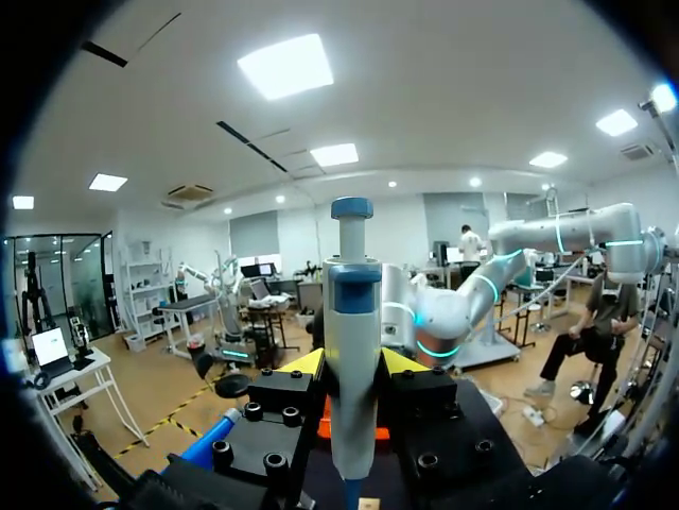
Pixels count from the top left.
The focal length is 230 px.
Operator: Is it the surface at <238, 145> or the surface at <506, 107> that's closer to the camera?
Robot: surface at <506, 107>
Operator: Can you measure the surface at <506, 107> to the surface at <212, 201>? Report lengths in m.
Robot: 5.04
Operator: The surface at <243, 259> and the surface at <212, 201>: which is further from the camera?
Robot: surface at <243, 259>
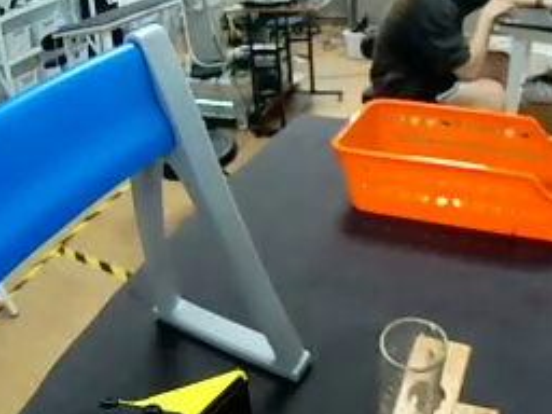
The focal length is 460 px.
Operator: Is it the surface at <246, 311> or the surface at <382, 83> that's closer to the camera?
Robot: surface at <246, 311>
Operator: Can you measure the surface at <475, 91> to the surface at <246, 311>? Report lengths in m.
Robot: 1.40
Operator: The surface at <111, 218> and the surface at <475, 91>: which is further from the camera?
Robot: surface at <111, 218>
